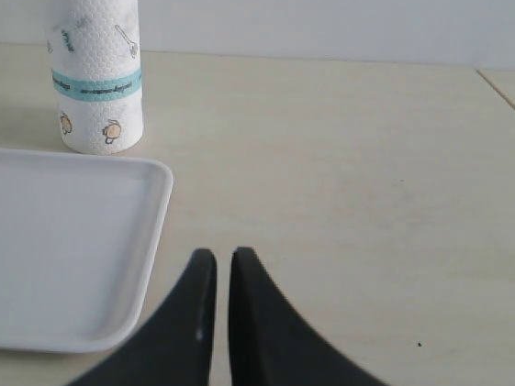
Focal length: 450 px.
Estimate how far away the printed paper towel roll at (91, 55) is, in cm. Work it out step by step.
Actual span ≈ 7.6 cm
Edge pixels: (51, 57), (139, 53)
Span in the image = √((139 − 51)² + (57 − 53)²) = 88 px
Depth = focal length × actual span ÷ span in the image = 450 × 7.6 ÷ 88 = 38.9 cm
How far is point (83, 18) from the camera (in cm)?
37.3
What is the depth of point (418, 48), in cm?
65.0
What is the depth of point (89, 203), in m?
0.388
